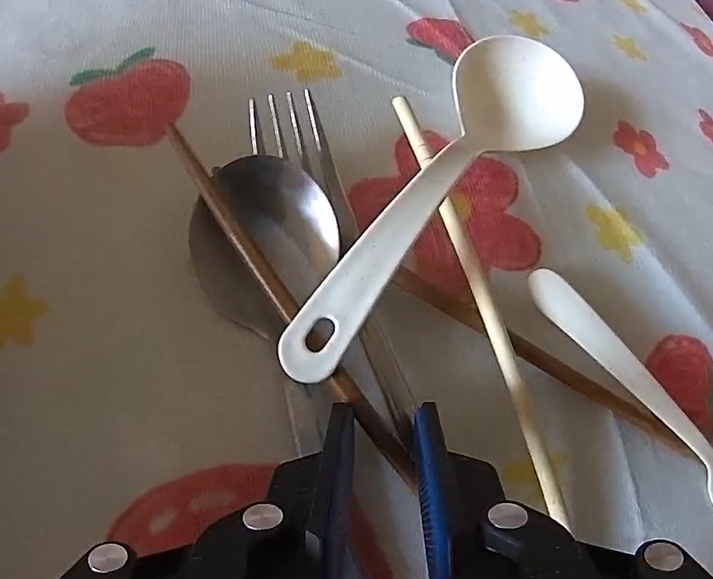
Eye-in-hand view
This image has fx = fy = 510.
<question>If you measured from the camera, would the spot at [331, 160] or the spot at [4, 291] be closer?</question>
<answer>the spot at [4, 291]</answer>
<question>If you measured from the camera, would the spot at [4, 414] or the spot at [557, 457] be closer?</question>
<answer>the spot at [4, 414]</answer>
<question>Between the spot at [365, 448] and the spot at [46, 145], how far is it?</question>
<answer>5.9 inches</answer>
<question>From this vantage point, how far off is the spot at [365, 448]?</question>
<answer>5.3 inches</answer>
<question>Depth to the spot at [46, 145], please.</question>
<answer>6.0 inches</answer>
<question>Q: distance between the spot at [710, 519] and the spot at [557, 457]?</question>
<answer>3.1 inches</answer>
